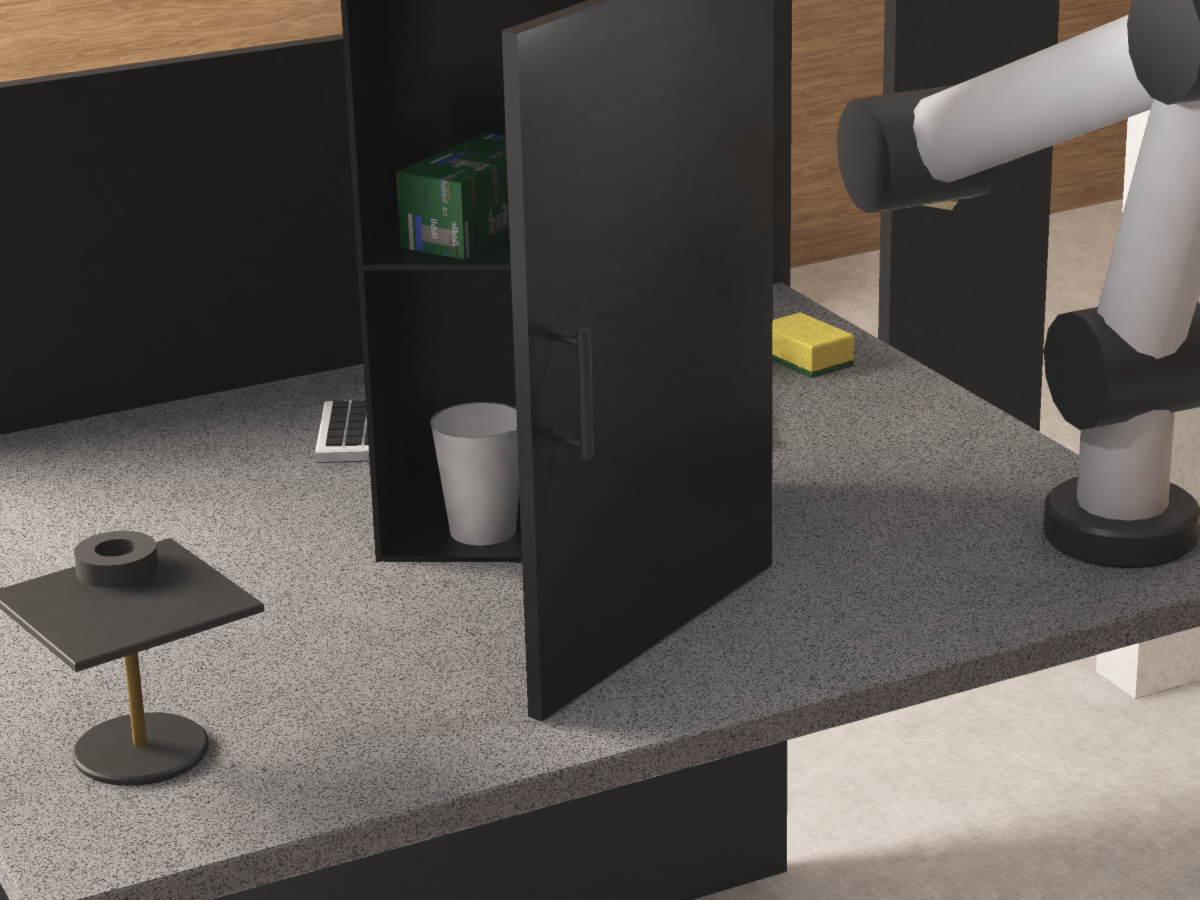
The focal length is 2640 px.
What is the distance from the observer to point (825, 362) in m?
2.764

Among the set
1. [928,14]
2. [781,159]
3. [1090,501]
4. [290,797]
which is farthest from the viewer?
[928,14]

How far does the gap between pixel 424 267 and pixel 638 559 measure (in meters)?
0.323

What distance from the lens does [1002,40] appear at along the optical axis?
386.1 centimetres

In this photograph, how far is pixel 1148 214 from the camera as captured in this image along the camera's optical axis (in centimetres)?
219.0

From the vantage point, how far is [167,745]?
206.3 cm

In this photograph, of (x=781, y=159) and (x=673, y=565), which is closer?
(x=673, y=565)

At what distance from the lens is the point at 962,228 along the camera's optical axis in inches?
155.41

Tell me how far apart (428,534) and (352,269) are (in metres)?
0.467

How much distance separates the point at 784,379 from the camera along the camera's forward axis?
2.761 meters

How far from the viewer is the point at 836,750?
3.635 meters

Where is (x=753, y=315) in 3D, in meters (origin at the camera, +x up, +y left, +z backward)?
(0.113, -0.129, -2.227)

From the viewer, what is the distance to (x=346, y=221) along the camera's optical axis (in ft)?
9.062

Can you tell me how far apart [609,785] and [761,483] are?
36.2 cm

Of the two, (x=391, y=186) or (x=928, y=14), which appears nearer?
(x=391, y=186)

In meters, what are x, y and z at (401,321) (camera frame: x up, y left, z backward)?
(0.120, 0.186, -2.470)

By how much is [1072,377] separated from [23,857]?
3.232 feet
